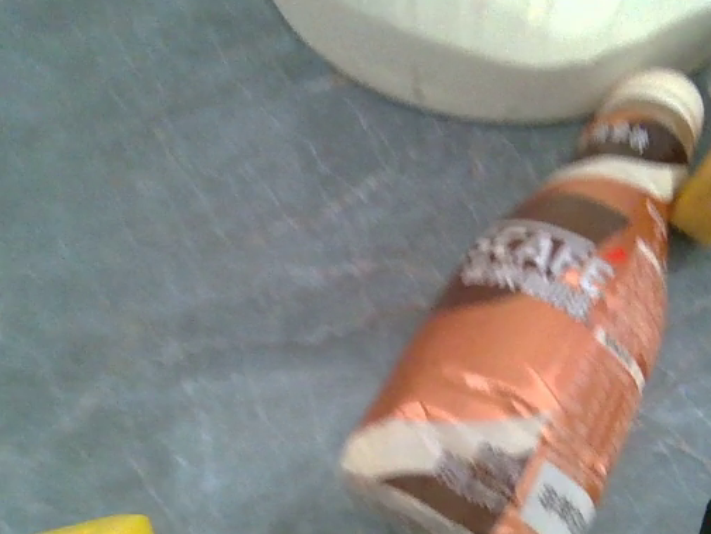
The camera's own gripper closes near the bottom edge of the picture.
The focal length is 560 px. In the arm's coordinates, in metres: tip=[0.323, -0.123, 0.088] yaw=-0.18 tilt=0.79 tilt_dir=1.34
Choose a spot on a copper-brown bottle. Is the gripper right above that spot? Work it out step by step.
Copper-brown bottle: pixel (516, 407)
Where the gripper would land: (423, 527)
Error right in the image ≈ 0.019 m
Error up in the image ≈ 0.023 m
Image right, in the arm's axes = (cos(yaw), sin(yaw)) = (cos(-0.18), sin(-0.18)) = (0.984, -0.179)
Image up, in the arm's axes = (-sin(yaw), cos(yaw)) = (0.179, 0.984)
Move = error right × image right + error up × image up = 0.019 × (0.984, -0.179) + 0.023 × (0.179, 0.984) = (0.023, 0.019) m
Target = tip + move = (0.323, -0.123) + (0.023, 0.019) = (0.346, -0.104) m
Length of the move = √(0.023² + 0.019²) = 0.030 m
Lined up (within 0.02 m)? 0.030 ≥ 0.02, so no
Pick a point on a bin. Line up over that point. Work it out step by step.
Bin: pixel (510, 47)
Where the gripper would land: (423, 527)
Error right in the image ≈ 0.030 m
Error up in the image ≈ 0.142 m
Image right, in the arm's axes = (cos(yaw), sin(yaw)) = (cos(-0.18), sin(-0.18)) = (0.984, -0.179)
Image up, in the arm's axes = (-sin(yaw), cos(yaw)) = (0.179, 0.984)
Move = error right × image right + error up × image up = 0.030 × (0.984, -0.179) + 0.142 × (0.179, 0.984) = (0.055, 0.134) m
Target = tip + move = (0.323, -0.123) + (0.055, 0.134) = (0.378, 0.011) m
Length of the move = √(0.055² + 0.134²) = 0.145 m
Lined up already (within 0.02 m)? 0.145 ≥ 0.02, so no
